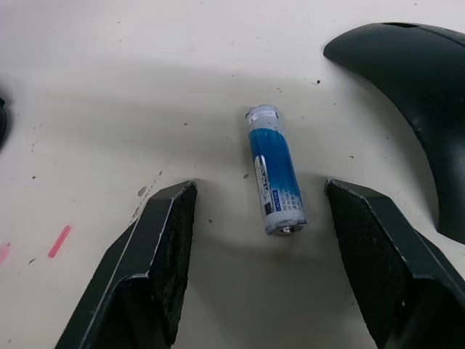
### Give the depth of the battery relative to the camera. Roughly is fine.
From where the picture was taken, the battery is about 3 inches away.

